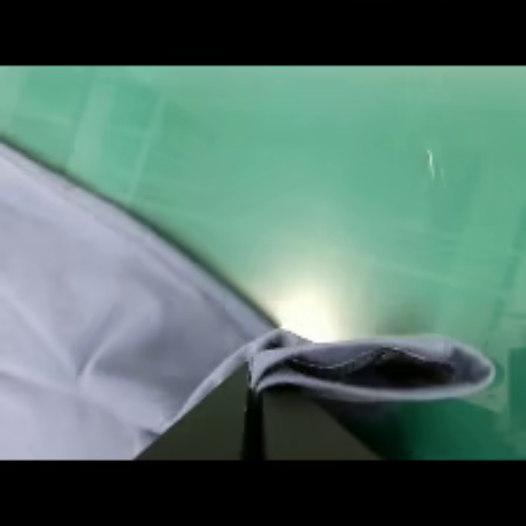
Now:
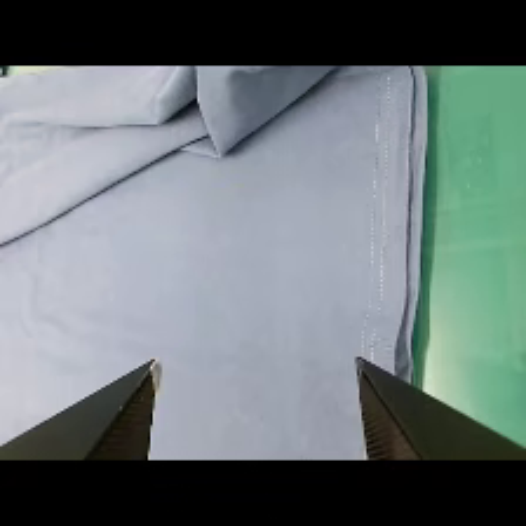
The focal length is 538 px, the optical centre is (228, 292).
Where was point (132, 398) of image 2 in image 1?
on the gripper
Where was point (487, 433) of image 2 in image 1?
on the gripper
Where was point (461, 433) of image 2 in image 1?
on the gripper
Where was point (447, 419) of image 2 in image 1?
on the gripper
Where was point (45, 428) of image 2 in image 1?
on the gripper
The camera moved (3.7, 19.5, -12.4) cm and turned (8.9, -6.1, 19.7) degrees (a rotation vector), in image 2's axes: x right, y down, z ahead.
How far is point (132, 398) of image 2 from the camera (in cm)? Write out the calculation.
In image 1: it moves with the camera, so can't triangulate
Estimated depth ≈ 13.5 cm
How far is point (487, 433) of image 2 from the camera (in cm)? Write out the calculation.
In image 1: it moves with the camera, so can't triangulate
Estimated depth ≈ 12.0 cm
